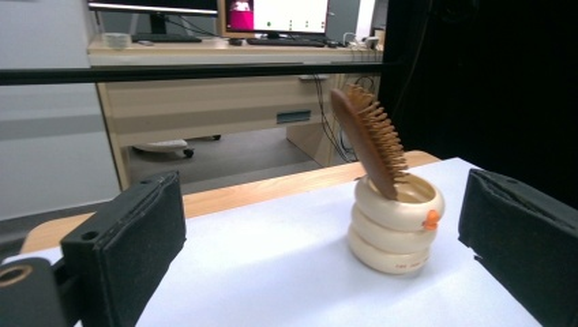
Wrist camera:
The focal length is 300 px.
The real-world distance between the brown wooden hairbrush seen at <368, 138> and the cream ringed cup seen at <396, 228> is approximately 0.11 m.
Between the point at <130, 266> and the point at <288, 160>, the one lying at greater depth is the point at <288, 160>.
The camera's distance to the cream ringed cup seen at <396, 228> is greater than its distance to the brown wooden hairbrush seen at <368, 138> by 0.05 m.
The estimated depth of the wooden desk seen at <205, 87> from the camera is 1.39 m.
Measured from the camera, the point at <160, 120> is 1.38 m away.
Measured from the camera, the closer of the point at <391, 109> and the point at <105, 164> is the point at <105, 164>.
